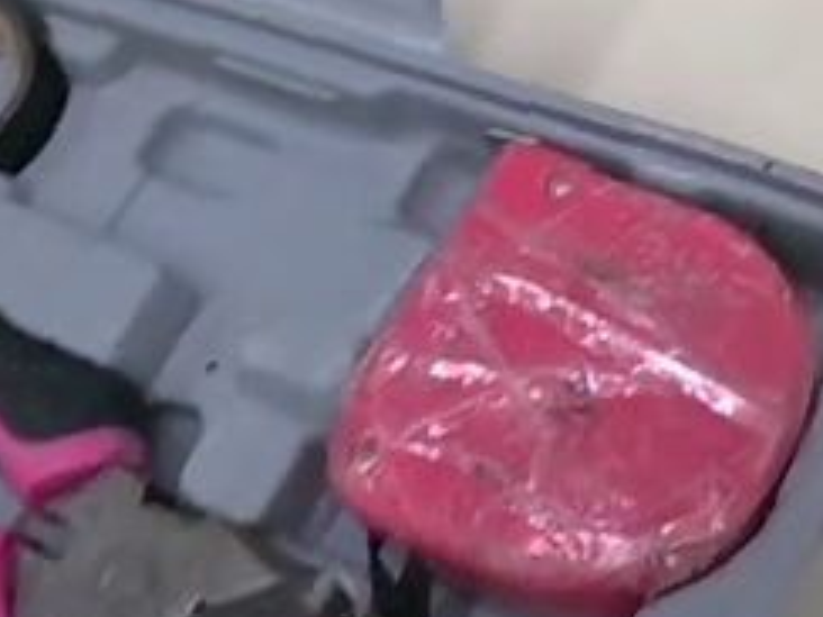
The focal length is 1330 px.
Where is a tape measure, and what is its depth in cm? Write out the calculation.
Pixel: (578, 379)
Edges: (483, 588), (685, 202)
Size in the image = √((685 - 483)² + (588 - 202)²) = 436 px
Physical size ≈ 5.9 cm
Distance = focal length × physical size / size in the image = 1330 × 5.9 / 436 = 18.0 cm
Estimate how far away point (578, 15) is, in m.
0.215
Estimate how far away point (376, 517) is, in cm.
17.5
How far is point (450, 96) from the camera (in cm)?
19.9
